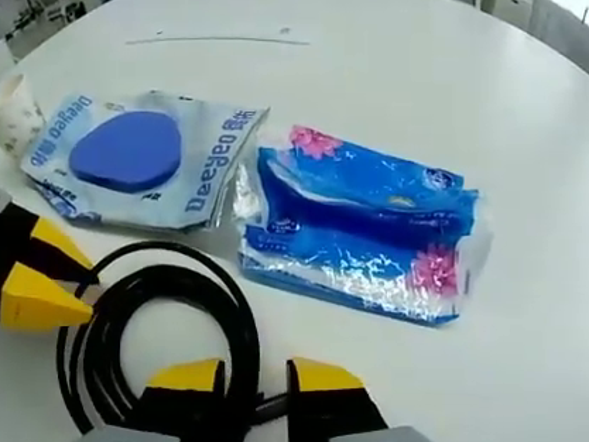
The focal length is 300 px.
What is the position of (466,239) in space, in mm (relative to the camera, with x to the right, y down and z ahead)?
(97, 10, 147)

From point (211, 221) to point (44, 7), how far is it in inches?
213.14

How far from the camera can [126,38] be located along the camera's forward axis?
1.220 ft

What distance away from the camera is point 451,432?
111 millimetres

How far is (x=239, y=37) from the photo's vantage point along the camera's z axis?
1.089 feet

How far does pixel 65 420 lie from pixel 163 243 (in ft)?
0.41

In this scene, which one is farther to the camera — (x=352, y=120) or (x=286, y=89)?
(x=286, y=89)

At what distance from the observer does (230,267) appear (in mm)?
161

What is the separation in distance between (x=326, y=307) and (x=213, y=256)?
0.226ft

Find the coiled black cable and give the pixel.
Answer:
(151, 321)

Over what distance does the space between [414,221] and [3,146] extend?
0.34 meters

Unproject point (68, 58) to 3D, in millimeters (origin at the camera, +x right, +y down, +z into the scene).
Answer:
(-394, -304, 363)

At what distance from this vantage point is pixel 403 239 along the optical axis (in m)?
0.16

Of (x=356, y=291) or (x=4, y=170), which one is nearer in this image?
(x=356, y=291)

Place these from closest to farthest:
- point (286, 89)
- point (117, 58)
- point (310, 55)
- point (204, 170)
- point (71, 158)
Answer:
point (204, 170) → point (71, 158) → point (286, 89) → point (310, 55) → point (117, 58)

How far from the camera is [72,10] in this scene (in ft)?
8.48

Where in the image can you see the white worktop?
[417, 52]

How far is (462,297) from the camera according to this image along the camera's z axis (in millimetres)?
144

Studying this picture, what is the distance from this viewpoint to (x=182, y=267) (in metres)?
0.15
